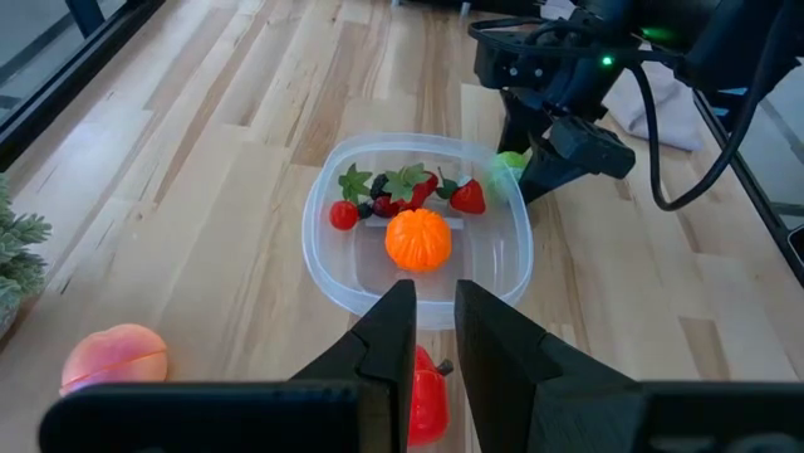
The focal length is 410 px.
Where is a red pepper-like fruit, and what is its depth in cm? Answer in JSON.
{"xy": [427, 393], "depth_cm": 24.3}
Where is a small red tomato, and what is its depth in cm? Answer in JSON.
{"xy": [344, 215], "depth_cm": 34.2}
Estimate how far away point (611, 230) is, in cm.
38.7
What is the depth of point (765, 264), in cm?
38.4
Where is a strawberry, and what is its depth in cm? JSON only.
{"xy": [469, 196], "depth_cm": 35.5}
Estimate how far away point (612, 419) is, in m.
0.041
